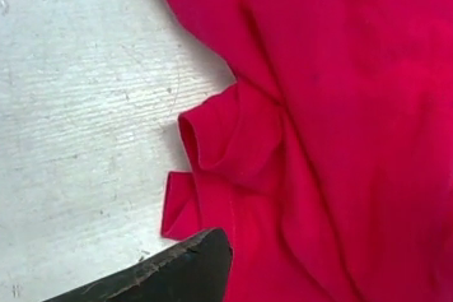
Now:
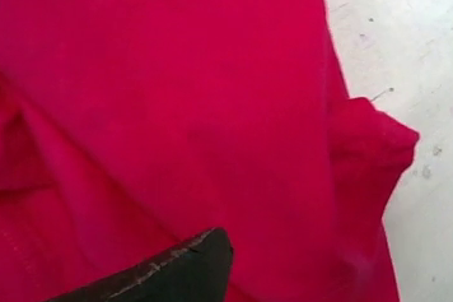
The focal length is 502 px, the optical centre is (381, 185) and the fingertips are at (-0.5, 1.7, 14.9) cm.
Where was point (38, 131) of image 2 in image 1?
[294, 159]
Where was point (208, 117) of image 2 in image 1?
[388, 179]
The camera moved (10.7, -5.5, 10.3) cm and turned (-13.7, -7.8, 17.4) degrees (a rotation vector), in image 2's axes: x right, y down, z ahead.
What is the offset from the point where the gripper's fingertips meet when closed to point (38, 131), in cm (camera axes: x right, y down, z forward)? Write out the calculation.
Same point in image 1: (294, 159)
Lens distortion: small
Without the rotation = (294, 159) rotated by (13.7, 7.8, -17.4) degrees = (338, 56)
Shift in x = 338 − 38 = 300 px
Pixels from centre = 338 − 381 = -43 px
Depth = (focal length × move right − pixels from centre × move ahead) / shift = (502 × 10.7 − (-43) × 10.3) / 300 = (5371.4 − (-442.9)) / 300 = 5814.3 / 300 = 19.4 cm
Right of the camera = (x − centre x) × depth / focal length = (38 − 381) × 19.4 / 502 = -13.3 cm
Down from the camera = (y − centre y) × depth / focal length = (131 − 185) × 19.4 / 502 = -2.1 cm
Offset = (right, down, depth) − fingertips = (-13.3, -2.1, 19.4) − (-0.5, 1.7, 14.9) = (-12.8, -3.8, 4.5) cm
Would the fingertips close on that exact spot? no
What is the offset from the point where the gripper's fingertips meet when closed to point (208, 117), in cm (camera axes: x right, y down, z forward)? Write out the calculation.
Same point in image 1: (388, 179)
Lens distortion: small
Without the rotation = (388, 179) rotated by (13.7, 7.8, -17.4) degrees = (437, 45)
Shift in x = 437 − 208 = 229 px
Pixels from centre = 437 − 381 = 56 px
Depth = (focal length × move right − pixels from centre × move ahead) / shift = (502 × 10.7 − 56 × 10.3) / 229 = (5371.4 − 576.8) / 229 = 4794.6 / 229 = 20.9 cm
Right of the camera = (x − centre x) × depth / focal length = (208 − 381) × 20.9 / 502 = -7.2 cm
Down from the camera = (y − centre y) × depth / focal length = (117 − 185) × 20.9 / 502 = -2.8 cm
Offset = (right, down, depth) − fingertips = (-7.2, -2.8, 20.9) − (-0.5, 1.7, 14.9) = (-6.7, -4.5, 6.0) cm
Would the fingertips close on that exact spot? no
